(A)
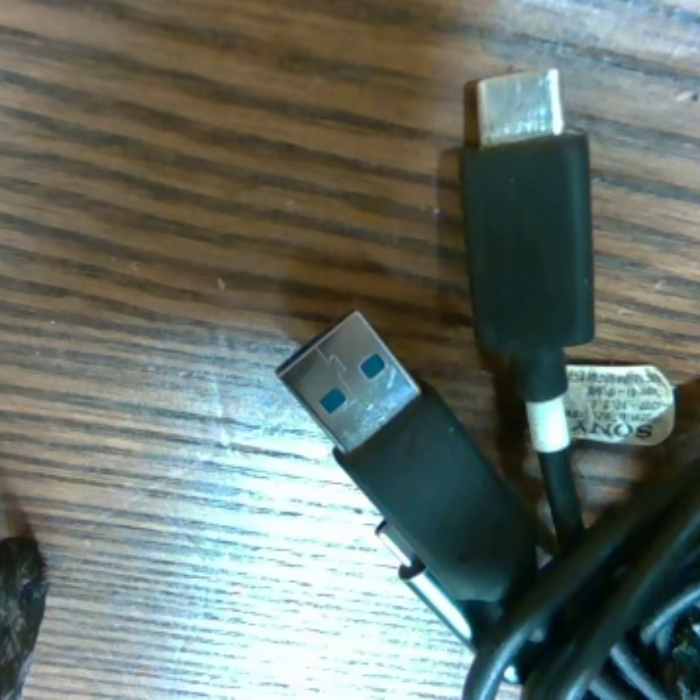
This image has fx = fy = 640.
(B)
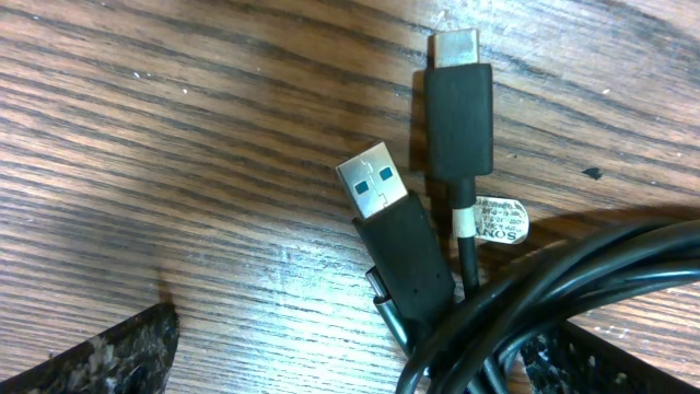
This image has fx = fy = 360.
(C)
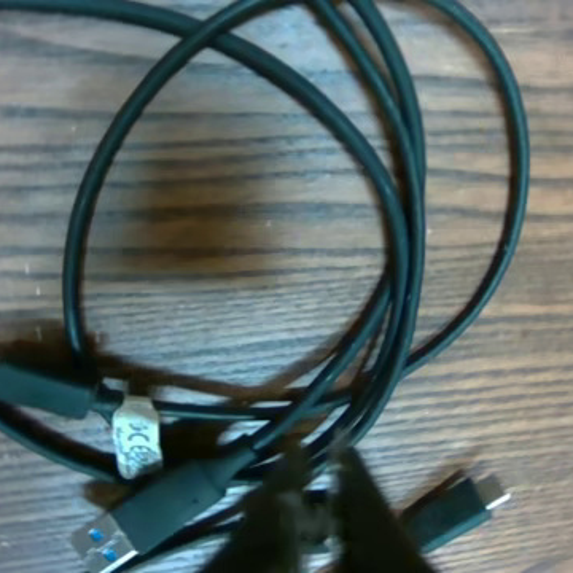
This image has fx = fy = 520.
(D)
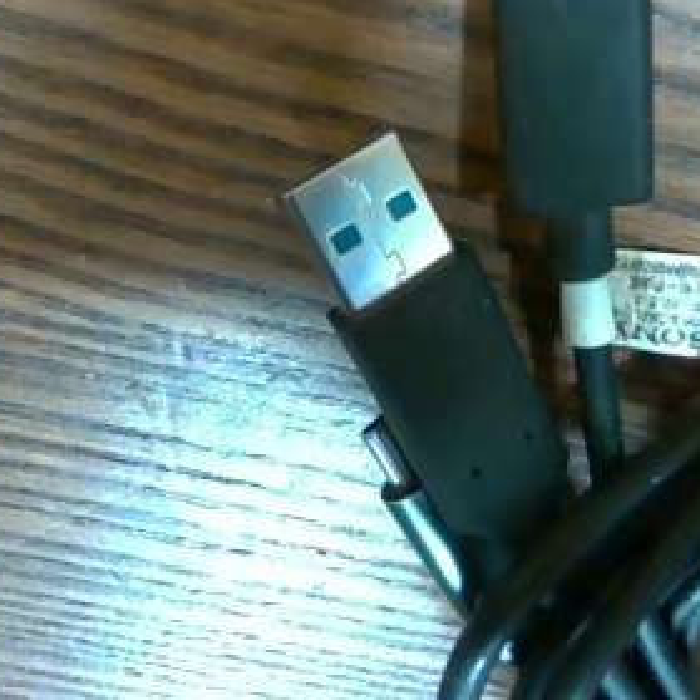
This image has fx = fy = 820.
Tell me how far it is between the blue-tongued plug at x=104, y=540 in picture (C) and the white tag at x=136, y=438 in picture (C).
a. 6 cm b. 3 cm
b.
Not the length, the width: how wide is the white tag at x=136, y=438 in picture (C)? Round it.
1 cm
